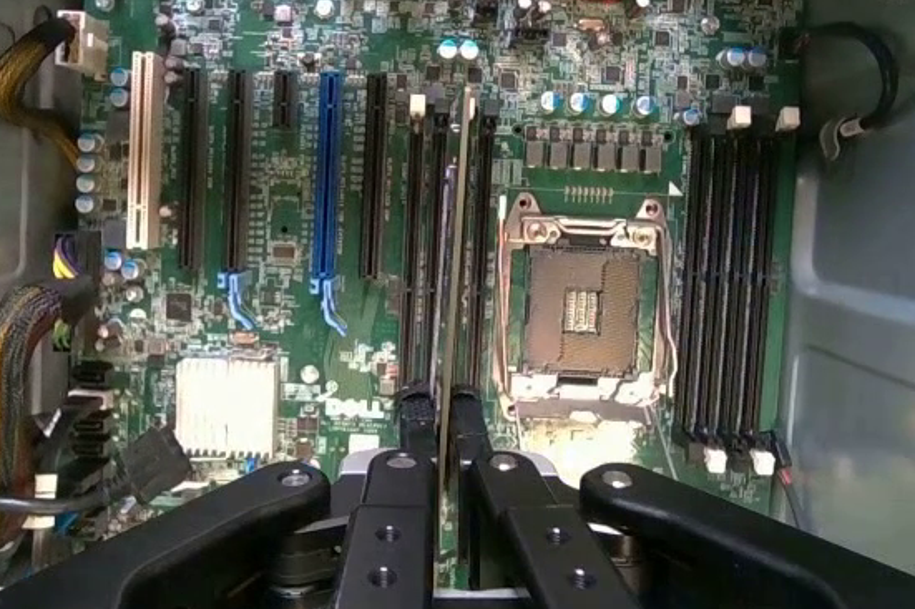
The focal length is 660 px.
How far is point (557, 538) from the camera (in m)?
0.086
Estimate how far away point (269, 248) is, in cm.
29.6
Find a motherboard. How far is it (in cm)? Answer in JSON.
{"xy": [296, 140], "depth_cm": 29.4}
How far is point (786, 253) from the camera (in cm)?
28.7
